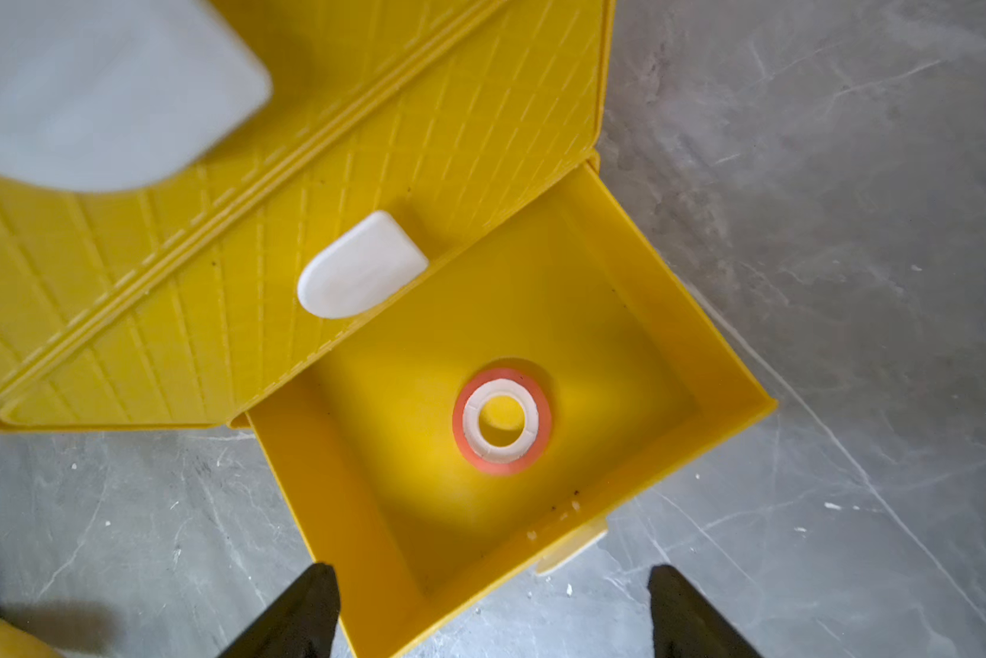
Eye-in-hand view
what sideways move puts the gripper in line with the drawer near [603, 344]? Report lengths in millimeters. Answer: 62 to the right
